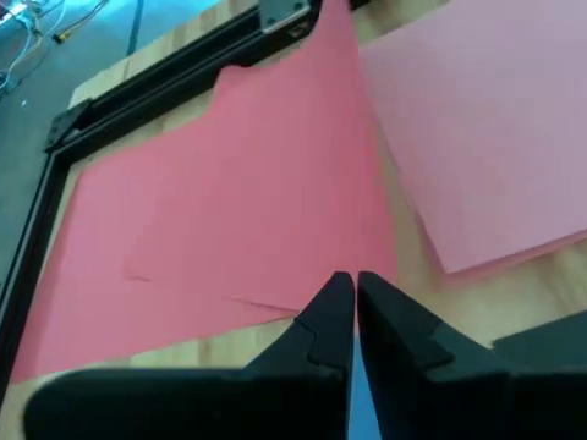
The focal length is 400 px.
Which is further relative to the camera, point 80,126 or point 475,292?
point 80,126

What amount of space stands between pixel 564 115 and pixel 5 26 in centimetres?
531.7

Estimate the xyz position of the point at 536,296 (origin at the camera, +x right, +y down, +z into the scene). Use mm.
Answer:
(118, 37, 183)

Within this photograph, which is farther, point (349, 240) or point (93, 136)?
point (93, 136)

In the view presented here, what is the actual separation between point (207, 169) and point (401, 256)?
0.201 m

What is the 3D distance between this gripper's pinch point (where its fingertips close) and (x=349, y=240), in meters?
0.144

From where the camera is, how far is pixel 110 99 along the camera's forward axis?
48.2cm

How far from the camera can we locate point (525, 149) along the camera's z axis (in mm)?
223

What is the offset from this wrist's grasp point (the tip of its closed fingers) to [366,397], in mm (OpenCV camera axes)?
(19, 71, 90)

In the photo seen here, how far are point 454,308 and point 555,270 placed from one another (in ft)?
0.172

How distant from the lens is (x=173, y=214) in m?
0.348

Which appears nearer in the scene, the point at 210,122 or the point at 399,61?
the point at 399,61

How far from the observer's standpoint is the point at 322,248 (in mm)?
257

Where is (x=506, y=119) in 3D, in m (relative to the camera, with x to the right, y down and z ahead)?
(0.134, -0.063, 0.238)

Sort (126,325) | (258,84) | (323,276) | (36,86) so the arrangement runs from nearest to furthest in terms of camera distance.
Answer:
(323,276) → (126,325) → (258,84) → (36,86)

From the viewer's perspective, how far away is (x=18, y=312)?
366 millimetres

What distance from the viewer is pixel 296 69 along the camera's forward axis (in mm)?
372

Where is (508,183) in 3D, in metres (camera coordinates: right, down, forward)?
(0.122, -0.021, 0.217)

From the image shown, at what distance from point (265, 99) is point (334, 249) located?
183 mm

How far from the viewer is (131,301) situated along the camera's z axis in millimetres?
316

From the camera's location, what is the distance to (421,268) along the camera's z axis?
219 millimetres

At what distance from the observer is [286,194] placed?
297 millimetres

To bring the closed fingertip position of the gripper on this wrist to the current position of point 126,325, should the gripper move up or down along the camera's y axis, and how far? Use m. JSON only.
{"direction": "down", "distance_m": 0.060}

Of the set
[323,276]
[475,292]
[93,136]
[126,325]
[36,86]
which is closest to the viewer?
[475,292]

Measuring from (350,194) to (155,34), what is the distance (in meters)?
2.912

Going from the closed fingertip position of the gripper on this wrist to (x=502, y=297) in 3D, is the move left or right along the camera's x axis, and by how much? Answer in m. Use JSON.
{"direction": "right", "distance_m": 0.086}

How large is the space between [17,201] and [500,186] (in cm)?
281.6
